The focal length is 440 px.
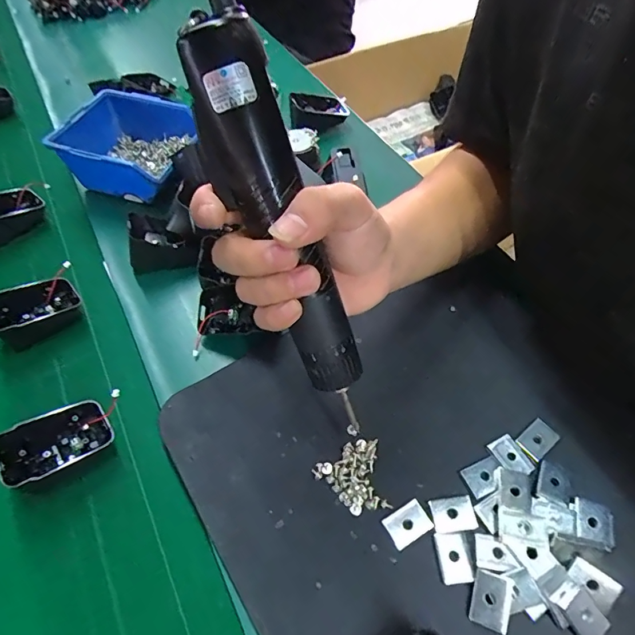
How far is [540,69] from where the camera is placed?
0.815ft

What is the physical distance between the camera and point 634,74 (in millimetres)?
194

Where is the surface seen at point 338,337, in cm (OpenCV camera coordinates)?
(1.2, 1.1, 25.3)

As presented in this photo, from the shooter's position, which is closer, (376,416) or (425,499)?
(425,499)

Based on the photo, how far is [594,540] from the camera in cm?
27.3

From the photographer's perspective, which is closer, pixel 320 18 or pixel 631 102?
pixel 631 102

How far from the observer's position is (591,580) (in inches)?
10.35

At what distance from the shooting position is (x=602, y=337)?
28.9 cm

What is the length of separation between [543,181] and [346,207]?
13.3 cm

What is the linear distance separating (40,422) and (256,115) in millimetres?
262

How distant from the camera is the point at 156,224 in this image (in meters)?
0.424

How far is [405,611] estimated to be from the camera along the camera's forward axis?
26.4 centimetres

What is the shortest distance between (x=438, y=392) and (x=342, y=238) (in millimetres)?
169

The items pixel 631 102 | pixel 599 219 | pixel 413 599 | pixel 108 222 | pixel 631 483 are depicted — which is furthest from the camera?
pixel 108 222

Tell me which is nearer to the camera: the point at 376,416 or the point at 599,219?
the point at 599,219

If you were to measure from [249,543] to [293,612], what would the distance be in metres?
0.047

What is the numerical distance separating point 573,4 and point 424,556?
31.4cm

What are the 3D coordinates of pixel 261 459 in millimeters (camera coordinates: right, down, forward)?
(-40, 101, 314)

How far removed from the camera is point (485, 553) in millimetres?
274

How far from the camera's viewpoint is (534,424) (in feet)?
1.060

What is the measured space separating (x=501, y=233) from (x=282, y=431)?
25.0 centimetres

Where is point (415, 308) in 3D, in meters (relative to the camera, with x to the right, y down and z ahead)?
(0.086, -0.008, 0.388)

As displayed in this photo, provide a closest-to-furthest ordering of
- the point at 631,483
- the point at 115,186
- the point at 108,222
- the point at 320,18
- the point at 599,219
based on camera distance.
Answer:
1. the point at 599,219
2. the point at 631,483
3. the point at 115,186
4. the point at 108,222
5. the point at 320,18
